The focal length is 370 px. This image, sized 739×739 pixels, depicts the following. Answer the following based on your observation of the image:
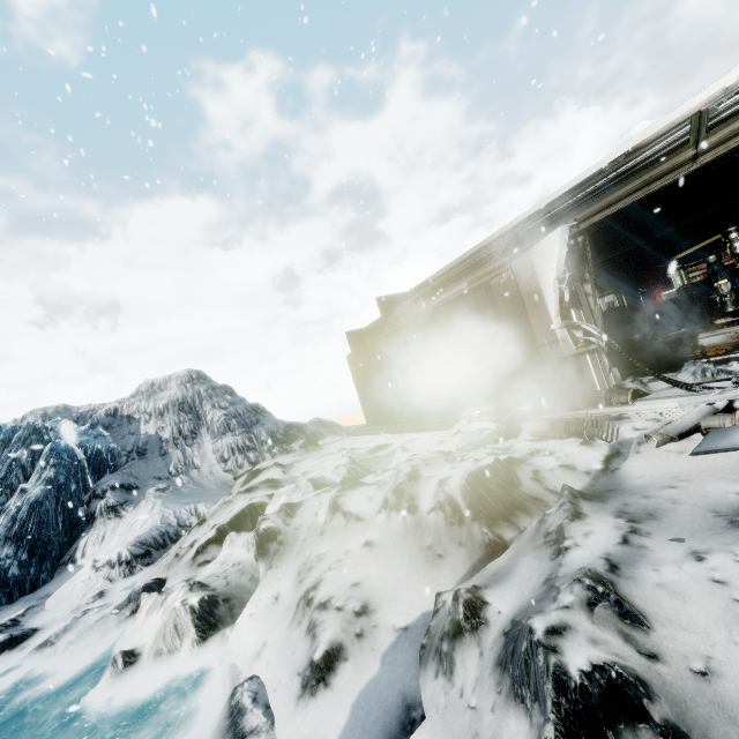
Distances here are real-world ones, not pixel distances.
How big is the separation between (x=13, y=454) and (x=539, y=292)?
16952mm

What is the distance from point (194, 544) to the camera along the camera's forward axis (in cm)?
737

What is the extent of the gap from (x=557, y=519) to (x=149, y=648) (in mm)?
5192

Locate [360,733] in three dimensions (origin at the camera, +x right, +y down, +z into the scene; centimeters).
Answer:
(-6, 257, 261)

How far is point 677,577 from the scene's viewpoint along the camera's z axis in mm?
2125

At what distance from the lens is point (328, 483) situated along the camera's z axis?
22.9ft

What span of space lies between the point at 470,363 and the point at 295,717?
6.96 meters

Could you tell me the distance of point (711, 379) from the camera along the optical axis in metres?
4.98

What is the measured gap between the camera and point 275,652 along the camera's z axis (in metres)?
3.77

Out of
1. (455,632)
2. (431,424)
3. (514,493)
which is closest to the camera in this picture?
(455,632)

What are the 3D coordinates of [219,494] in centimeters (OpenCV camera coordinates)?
(-478, 400, 1180)

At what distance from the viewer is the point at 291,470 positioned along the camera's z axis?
10.2 meters

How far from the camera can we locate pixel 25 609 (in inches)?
306

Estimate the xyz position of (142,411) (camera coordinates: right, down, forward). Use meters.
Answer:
(-9.66, 1.79, 15.73)

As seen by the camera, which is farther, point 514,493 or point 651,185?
point 651,185

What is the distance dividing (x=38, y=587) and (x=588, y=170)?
16358 millimetres

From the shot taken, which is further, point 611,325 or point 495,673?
point 611,325

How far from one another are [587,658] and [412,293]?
43.1 feet

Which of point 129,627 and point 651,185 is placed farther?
point 129,627

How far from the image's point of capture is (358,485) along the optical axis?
5879 millimetres

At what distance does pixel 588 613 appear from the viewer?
2016 millimetres

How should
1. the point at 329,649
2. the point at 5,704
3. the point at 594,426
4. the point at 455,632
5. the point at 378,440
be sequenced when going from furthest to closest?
the point at 378,440, the point at 5,704, the point at 594,426, the point at 329,649, the point at 455,632

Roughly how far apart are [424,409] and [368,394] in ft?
10.2
